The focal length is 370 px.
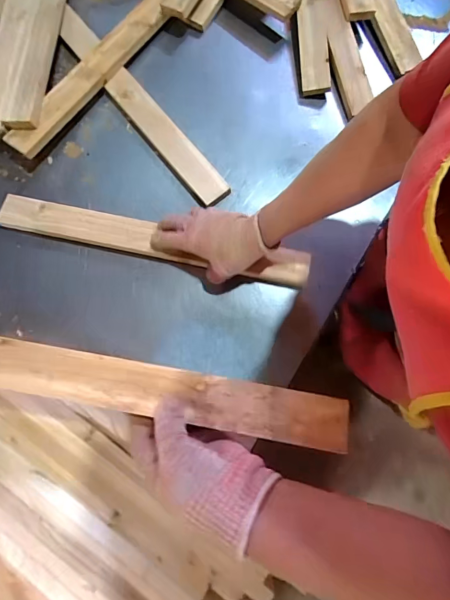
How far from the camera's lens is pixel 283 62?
0.630 meters

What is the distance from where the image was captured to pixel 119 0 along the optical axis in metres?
0.690

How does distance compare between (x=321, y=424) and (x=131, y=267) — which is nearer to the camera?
(x=321, y=424)

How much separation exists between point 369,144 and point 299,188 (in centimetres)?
8.7

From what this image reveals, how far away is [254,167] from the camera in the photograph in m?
0.606

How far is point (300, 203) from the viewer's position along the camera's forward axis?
1.343 feet

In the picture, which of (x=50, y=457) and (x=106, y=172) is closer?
(x=50, y=457)

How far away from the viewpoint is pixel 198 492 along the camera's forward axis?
337 mm

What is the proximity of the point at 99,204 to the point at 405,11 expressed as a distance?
71.0 cm

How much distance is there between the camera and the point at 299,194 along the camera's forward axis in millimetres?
402

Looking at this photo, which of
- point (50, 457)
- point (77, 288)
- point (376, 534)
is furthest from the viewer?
point (77, 288)

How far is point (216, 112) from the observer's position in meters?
0.624

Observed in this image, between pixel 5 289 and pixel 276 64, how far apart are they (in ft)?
2.003

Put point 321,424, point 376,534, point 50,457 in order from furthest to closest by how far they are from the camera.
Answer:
point 50,457 → point 321,424 → point 376,534

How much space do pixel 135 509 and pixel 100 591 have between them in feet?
0.281

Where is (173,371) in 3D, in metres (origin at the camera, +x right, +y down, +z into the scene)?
(-0.051, 0.069, 0.408)

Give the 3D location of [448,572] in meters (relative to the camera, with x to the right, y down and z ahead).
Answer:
(0.165, 0.193, 0.289)

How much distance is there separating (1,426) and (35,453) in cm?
5.7

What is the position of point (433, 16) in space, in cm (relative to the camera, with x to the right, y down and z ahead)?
(41.7, -56.9, 62.4)

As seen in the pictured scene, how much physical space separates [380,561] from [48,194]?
64.7cm

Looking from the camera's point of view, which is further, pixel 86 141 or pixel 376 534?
pixel 86 141

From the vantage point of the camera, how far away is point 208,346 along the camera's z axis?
22.84 inches

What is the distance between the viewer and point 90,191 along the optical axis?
0.627 m
